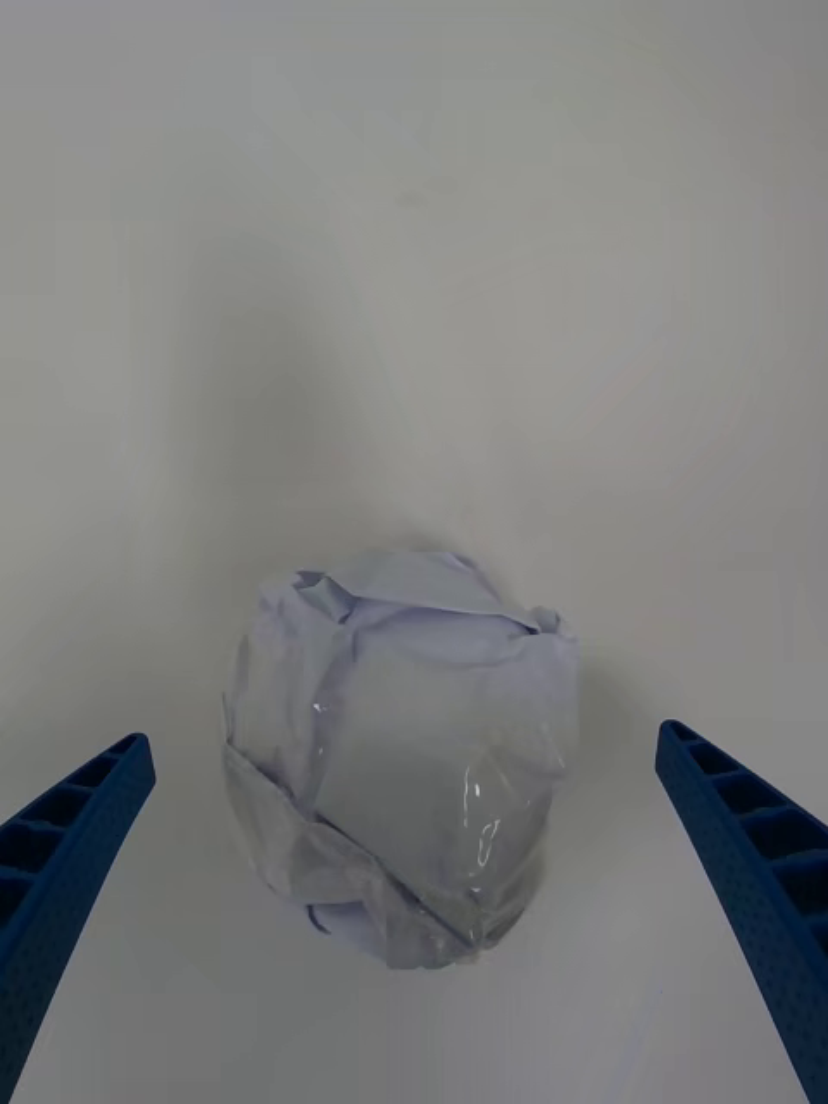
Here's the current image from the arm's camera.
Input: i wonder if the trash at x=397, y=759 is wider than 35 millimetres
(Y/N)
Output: Y
